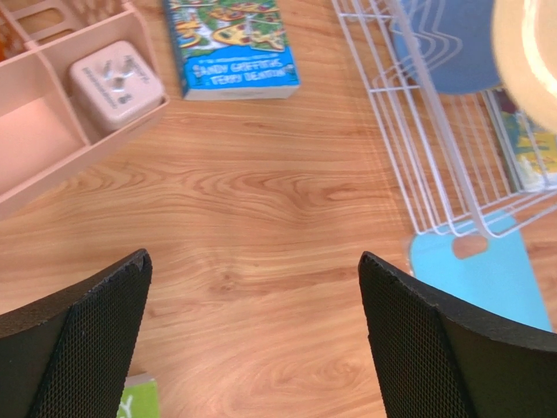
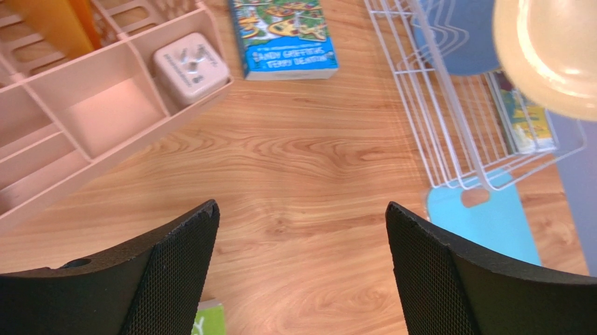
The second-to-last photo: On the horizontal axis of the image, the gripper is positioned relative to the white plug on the right.
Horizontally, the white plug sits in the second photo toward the left.
